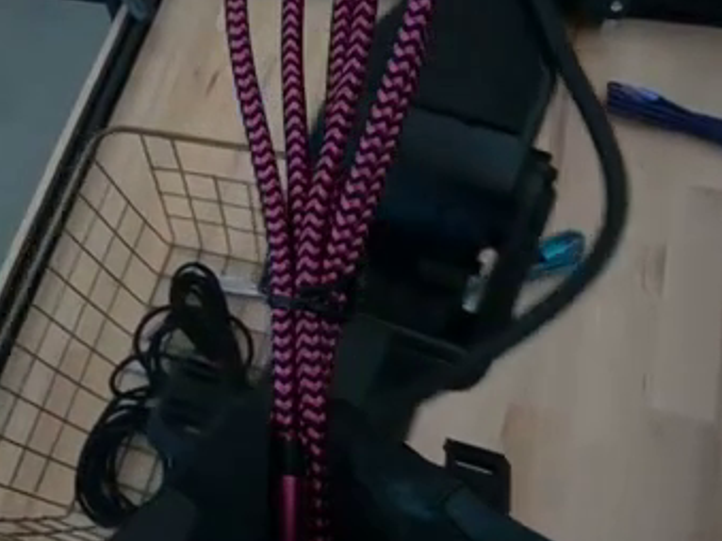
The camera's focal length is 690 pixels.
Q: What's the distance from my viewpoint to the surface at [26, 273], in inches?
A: 21.5 in
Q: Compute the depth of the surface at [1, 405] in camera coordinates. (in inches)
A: 19.9 in
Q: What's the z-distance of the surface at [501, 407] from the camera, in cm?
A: 52.2 cm
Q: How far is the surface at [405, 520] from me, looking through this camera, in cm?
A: 6.8 cm
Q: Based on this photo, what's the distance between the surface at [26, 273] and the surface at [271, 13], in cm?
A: 34.6 cm
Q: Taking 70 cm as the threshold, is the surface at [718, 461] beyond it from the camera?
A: Nope
